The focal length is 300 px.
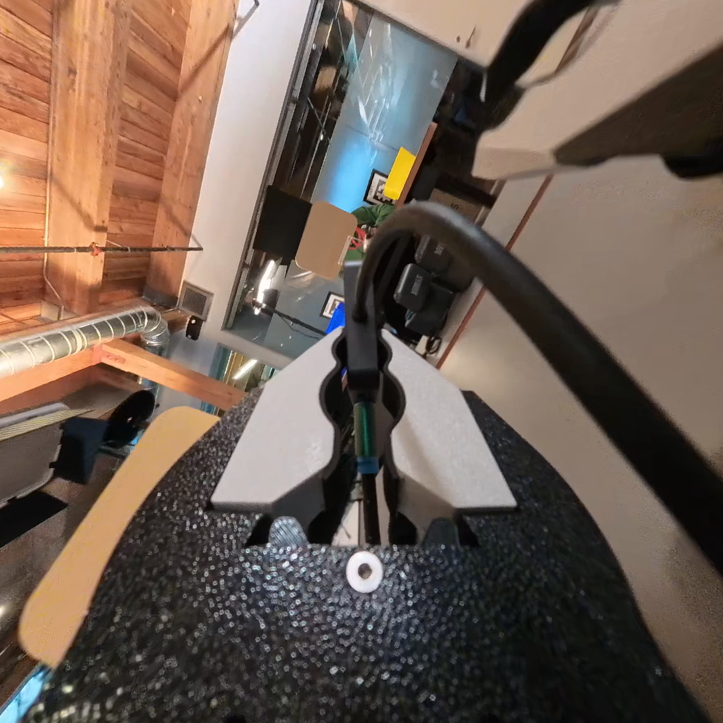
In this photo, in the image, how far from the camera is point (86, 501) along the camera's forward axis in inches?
162.21

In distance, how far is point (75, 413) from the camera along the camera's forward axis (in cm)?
61.2

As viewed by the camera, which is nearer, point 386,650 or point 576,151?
point 386,650

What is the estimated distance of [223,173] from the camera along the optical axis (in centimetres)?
344.7

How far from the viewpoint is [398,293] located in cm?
44.2

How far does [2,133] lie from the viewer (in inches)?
78.51

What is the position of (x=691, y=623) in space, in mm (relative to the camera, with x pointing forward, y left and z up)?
(92, -100, -79)

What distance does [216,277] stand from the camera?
386.7 cm

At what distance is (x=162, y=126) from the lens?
314.5 cm

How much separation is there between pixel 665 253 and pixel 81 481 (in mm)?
1030

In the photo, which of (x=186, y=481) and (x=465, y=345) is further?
(x=465, y=345)

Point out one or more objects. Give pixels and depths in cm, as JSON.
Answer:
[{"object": "black HDMI plug", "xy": [362, 354], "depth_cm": 11.9}, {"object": "tan board", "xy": [98, 528], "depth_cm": 44.1}]

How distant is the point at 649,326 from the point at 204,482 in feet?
0.643

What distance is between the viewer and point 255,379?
178.29 inches

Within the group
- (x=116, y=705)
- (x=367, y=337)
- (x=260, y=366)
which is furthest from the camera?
(x=260, y=366)

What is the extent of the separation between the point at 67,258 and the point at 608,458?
3676mm

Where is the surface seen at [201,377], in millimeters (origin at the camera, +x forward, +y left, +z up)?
(2973, 1570, -153)

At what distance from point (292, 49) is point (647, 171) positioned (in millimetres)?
4227
